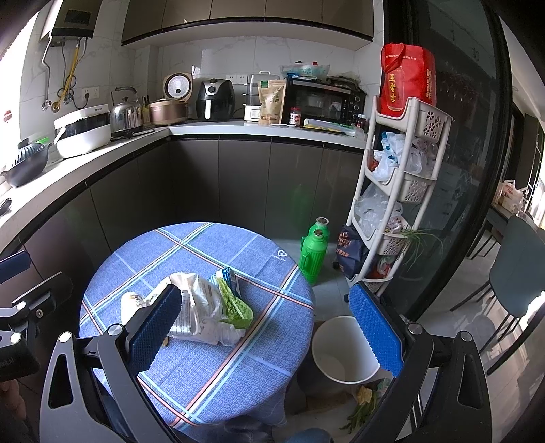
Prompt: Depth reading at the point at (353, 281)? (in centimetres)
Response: roughly 101.7cm

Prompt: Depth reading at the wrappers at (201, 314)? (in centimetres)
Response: roughly 31.2cm

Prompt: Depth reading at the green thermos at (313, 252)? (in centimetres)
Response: roughly 103.9cm

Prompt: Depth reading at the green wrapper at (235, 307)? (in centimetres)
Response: roughly 36.3cm

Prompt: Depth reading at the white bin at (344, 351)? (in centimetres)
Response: roughly 52.9cm

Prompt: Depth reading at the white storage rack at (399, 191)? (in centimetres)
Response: roughly 69.3cm

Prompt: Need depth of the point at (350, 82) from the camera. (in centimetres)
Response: roughly 108.8cm

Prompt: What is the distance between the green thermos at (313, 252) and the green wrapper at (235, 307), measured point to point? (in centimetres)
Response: roughly 73.8cm

